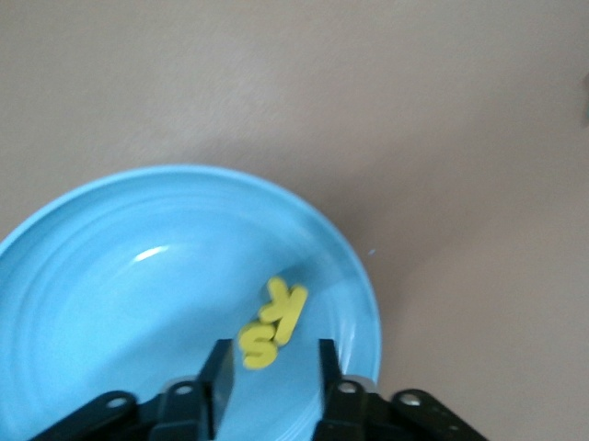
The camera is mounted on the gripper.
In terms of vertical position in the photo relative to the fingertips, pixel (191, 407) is further down.
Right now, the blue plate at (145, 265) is 80 millimeters from the gripper tips.
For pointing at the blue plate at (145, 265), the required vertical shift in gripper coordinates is up.
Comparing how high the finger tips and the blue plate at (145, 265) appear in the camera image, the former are lower.
